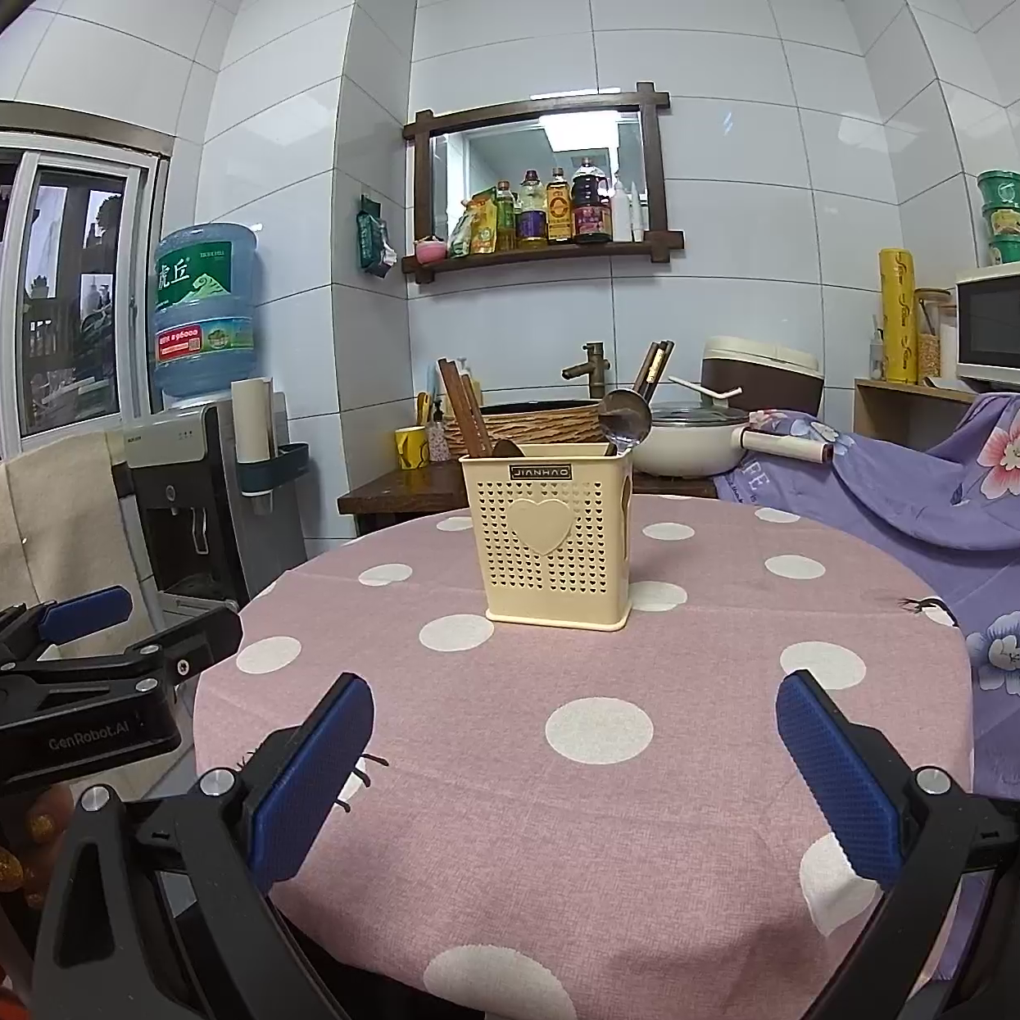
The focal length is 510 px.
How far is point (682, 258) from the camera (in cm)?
121.4
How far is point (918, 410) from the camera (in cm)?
114.2
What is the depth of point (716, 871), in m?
0.197
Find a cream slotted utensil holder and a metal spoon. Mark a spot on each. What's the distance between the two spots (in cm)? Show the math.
Cream slotted utensil holder: at (548, 512), depth ≈ 41.8 cm
Metal spoon: at (621, 415), depth ≈ 40.2 cm
Gap in the image plane ≈ 9.8 cm
Depth gap = 41.8 - 40.2 = 1.6 cm
Total distance = √(gap in the image plane² + depth gap²) = √(9.8² + 1.6²) = 9.9 cm
